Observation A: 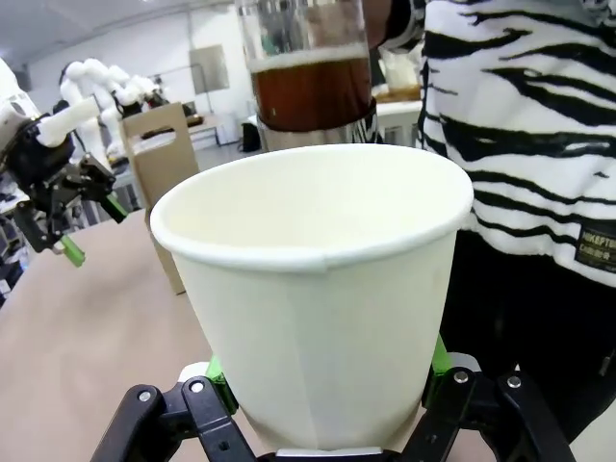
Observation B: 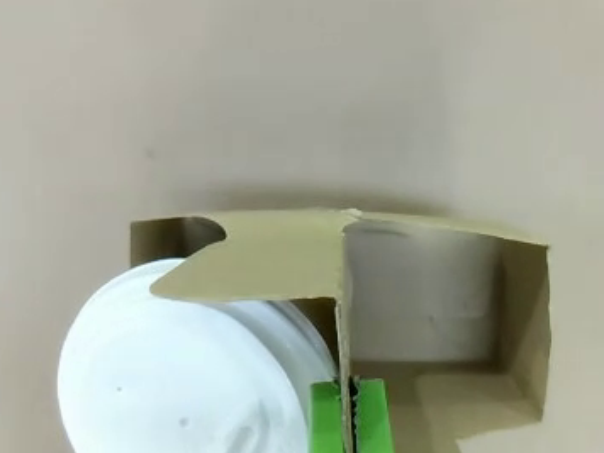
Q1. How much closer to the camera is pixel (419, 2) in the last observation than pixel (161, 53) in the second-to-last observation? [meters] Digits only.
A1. 4.43

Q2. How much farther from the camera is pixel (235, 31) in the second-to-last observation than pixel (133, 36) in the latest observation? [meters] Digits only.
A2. 4.75

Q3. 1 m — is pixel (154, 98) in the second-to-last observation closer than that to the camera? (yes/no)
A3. no

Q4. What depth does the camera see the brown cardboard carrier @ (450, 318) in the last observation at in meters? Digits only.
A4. 0.41

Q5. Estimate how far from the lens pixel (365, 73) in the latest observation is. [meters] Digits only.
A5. 0.41

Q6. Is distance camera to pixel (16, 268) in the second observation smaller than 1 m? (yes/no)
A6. yes

